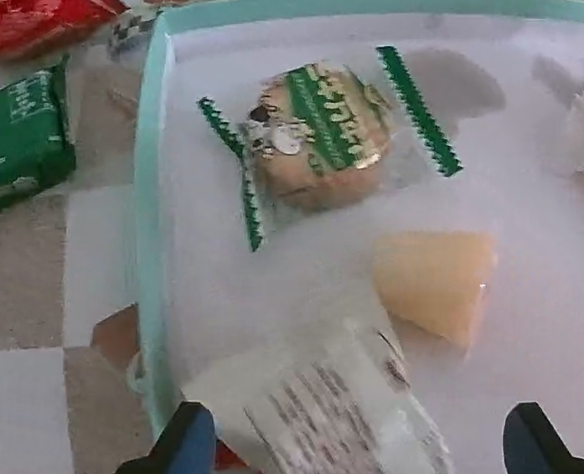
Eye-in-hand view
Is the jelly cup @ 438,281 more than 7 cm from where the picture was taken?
yes
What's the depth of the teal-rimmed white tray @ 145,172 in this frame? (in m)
about 0.168 m
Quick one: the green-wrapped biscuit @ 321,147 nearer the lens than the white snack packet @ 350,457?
no
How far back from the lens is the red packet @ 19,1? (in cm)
about 17.0 cm
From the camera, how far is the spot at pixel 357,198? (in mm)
about 187 mm
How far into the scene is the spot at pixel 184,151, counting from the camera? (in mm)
about 193 mm
